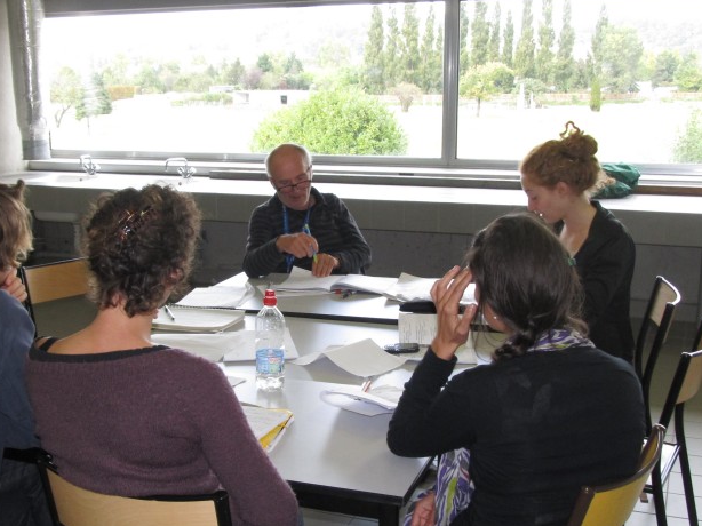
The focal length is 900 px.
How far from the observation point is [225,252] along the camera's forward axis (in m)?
6.18

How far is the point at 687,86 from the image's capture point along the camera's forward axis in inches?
215

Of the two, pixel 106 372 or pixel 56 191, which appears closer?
pixel 106 372

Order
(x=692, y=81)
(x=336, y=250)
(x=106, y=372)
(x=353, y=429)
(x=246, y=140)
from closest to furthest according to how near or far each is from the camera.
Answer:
(x=106, y=372)
(x=353, y=429)
(x=336, y=250)
(x=692, y=81)
(x=246, y=140)

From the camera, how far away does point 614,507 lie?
1.59 m

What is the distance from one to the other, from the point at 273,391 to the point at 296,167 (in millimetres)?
1580

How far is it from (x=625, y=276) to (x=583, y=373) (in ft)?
4.50

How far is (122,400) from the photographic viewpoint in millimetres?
1457

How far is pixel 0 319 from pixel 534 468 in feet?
3.42

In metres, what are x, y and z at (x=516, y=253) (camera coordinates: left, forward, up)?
(-0.30, 1.70, 0.02)

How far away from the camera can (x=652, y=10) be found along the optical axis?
542 centimetres

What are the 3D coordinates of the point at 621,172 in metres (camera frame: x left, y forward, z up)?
(-1.51, 5.22, 0.50)

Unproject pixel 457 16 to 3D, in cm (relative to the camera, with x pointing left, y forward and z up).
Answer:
(-65, 570, 151)

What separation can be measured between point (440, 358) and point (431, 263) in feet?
13.2

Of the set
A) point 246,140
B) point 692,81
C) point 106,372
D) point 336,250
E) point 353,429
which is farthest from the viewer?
point 246,140

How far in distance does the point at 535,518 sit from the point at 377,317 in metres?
1.27

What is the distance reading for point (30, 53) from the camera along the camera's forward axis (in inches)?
247

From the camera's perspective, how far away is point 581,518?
60.5 inches

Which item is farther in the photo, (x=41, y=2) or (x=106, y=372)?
(x=41, y=2)

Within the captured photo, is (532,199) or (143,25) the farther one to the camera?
(143,25)

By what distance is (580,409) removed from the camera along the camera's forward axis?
161 cm

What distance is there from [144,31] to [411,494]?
552 centimetres

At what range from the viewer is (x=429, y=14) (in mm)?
5777
